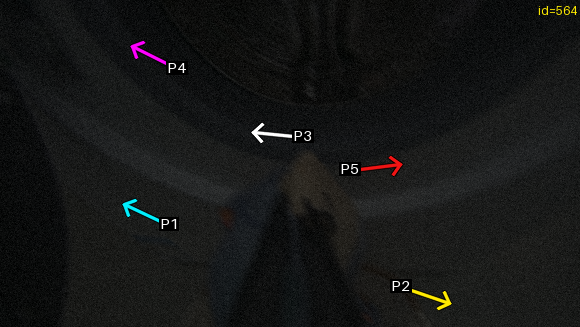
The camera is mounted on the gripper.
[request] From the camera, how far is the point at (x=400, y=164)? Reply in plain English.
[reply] Close to 230 mm.
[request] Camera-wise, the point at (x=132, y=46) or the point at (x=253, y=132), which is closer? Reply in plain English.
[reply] That's the point at (x=132, y=46).
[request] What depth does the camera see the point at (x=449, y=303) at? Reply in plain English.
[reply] Depth: 413 mm.
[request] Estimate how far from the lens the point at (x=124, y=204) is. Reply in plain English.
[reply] It's about 274 mm away.
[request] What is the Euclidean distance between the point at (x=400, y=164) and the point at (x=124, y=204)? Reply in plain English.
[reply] About 329 mm, straight-line.
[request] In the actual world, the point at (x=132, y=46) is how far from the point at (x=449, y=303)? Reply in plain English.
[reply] Around 597 mm, point to point.
